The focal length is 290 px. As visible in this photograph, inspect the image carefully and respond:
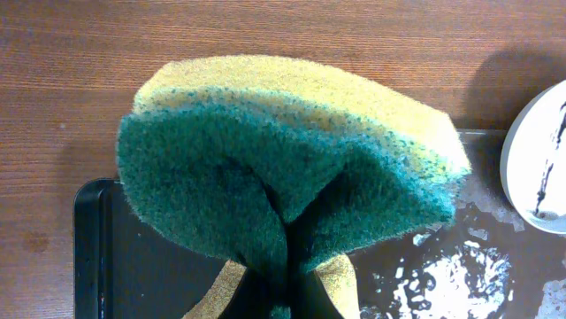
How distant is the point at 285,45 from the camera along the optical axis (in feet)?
1.044

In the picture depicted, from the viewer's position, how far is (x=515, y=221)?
1.167 feet

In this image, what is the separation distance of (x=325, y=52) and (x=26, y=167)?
0.338 meters

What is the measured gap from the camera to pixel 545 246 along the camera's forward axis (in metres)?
0.361

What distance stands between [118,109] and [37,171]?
103 millimetres

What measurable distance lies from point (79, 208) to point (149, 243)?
0.076 metres

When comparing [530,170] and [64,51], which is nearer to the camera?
[64,51]

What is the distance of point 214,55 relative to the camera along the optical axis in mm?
310

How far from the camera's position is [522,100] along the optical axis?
355 mm

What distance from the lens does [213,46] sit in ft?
1.013

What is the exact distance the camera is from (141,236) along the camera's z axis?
0.302 m

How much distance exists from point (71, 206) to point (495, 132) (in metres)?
0.489

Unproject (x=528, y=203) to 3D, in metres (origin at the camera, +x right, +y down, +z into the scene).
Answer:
(0.301, 0.053, 0.350)

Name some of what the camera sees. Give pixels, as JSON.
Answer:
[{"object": "sponge", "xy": [283, 159]}]

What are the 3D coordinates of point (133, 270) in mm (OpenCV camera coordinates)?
(-161, 117, 303)

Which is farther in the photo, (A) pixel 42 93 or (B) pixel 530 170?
(B) pixel 530 170

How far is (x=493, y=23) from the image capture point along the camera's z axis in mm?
348
